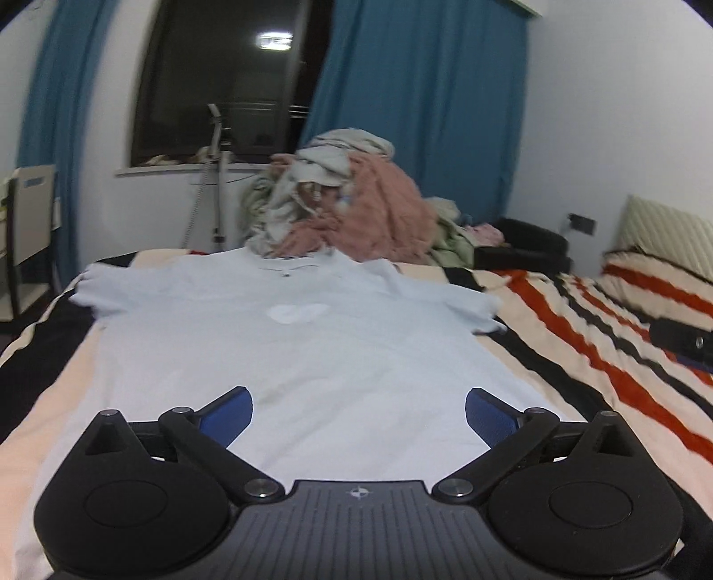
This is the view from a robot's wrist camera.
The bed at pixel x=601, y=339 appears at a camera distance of 64 centimeters.
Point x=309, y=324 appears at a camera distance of 49 centimeters.
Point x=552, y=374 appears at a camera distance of 47 centimeters.
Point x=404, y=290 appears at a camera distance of 64 centimeters.
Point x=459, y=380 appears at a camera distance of 42 centimeters.
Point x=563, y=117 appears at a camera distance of 148 centimeters.
